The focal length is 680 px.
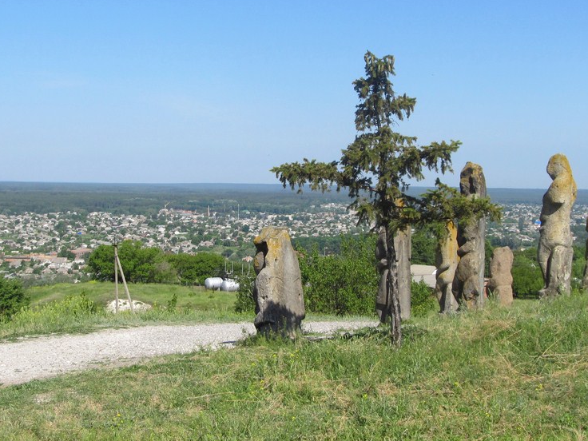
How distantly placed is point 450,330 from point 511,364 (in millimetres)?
2338

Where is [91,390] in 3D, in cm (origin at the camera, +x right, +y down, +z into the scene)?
(-312, 262, 1038)

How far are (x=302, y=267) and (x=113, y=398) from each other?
846 inches

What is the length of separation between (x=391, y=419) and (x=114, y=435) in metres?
3.08

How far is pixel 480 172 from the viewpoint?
17591 mm

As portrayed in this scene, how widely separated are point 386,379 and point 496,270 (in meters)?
10.2

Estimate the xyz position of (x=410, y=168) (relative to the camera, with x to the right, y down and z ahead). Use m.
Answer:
(1.66, -0.75, 9.89)

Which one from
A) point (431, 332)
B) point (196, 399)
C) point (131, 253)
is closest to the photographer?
point (196, 399)

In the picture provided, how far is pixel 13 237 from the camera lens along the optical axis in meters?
75.3

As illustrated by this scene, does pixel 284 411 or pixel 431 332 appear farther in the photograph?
pixel 431 332

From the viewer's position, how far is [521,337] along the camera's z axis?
10301 millimetres

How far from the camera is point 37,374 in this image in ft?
40.5

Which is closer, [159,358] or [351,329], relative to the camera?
[159,358]

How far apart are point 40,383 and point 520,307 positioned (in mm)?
9421

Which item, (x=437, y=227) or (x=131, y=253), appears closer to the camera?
(x=437, y=227)

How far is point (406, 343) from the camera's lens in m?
10.8

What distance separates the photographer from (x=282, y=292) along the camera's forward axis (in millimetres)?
14382

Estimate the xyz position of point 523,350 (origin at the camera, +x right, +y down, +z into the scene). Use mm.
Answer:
(3272, 1854, 9880)

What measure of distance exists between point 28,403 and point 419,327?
682cm

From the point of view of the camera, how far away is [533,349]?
9.92m

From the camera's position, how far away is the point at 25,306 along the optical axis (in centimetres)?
2567

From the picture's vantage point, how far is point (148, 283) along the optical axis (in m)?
55.4

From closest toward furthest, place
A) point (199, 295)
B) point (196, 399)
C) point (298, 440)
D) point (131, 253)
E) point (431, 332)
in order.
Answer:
point (298, 440), point (196, 399), point (431, 332), point (199, 295), point (131, 253)
